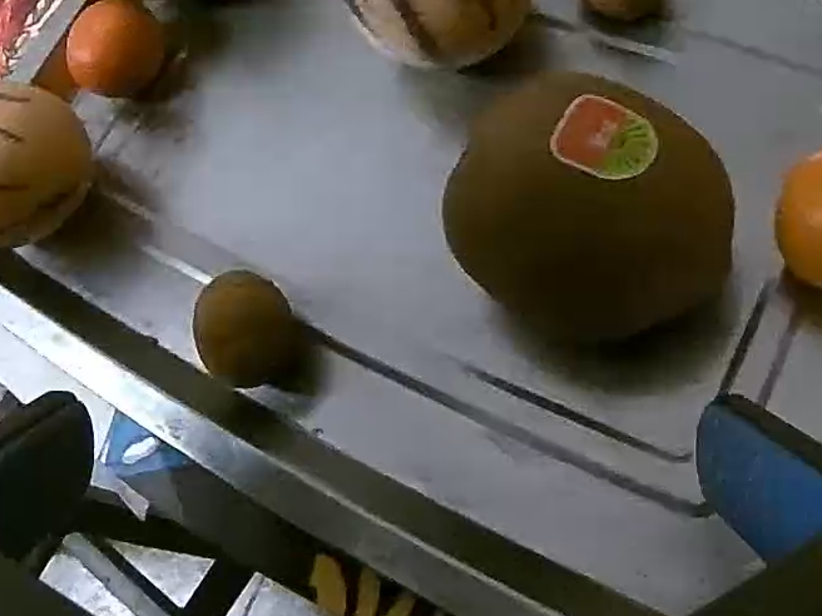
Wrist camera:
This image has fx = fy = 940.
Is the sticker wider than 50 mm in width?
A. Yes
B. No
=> B
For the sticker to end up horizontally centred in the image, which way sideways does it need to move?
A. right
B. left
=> B
